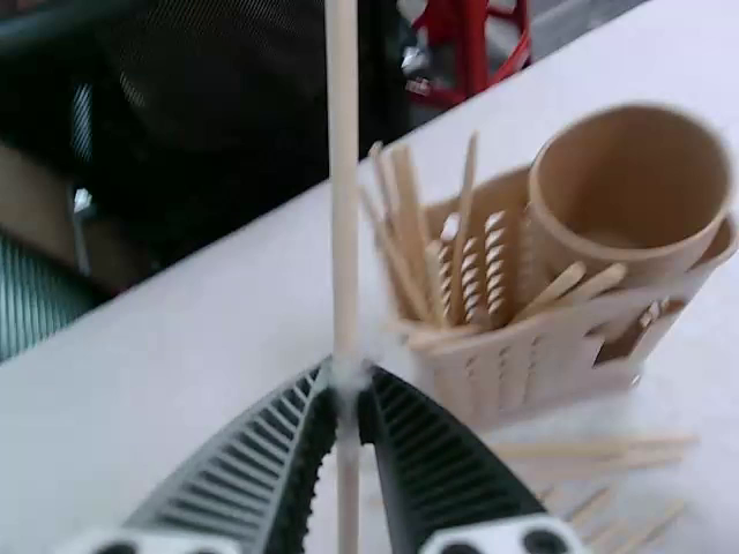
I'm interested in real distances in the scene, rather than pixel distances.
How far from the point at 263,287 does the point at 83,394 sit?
0.17 metres

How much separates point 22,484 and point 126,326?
0.14 metres

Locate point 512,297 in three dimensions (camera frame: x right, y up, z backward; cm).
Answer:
(9.2, -1.2, -33.9)

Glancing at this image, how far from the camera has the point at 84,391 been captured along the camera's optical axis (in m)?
0.44

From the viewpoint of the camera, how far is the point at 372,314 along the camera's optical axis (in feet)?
1.39

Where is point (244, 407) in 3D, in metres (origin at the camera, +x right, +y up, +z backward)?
(-0.098, -0.101, -0.405)

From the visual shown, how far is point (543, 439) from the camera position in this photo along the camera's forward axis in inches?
13.75

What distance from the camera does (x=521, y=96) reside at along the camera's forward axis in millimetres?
499

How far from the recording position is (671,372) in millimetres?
353

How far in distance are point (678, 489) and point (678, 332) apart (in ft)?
0.35

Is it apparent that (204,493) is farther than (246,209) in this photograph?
No

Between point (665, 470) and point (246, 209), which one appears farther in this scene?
point (246, 209)

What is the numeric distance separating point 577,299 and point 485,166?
27.1cm

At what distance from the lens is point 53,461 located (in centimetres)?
41.8

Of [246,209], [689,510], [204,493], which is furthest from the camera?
[246,209]

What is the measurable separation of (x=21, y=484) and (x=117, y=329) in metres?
0.14

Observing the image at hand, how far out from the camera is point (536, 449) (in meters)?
0.35

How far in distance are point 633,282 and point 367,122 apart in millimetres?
623

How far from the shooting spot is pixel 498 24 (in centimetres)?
166.7

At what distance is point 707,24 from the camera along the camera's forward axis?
0.49 m

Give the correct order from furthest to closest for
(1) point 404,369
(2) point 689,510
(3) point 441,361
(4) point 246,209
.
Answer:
(4) point 246,209, (1) point 404,369, (2) point 689,510, (3) point 441,361

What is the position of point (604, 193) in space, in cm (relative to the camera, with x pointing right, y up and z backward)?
(12.4, 4.5, -27.8)

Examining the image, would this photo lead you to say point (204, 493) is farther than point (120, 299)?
No
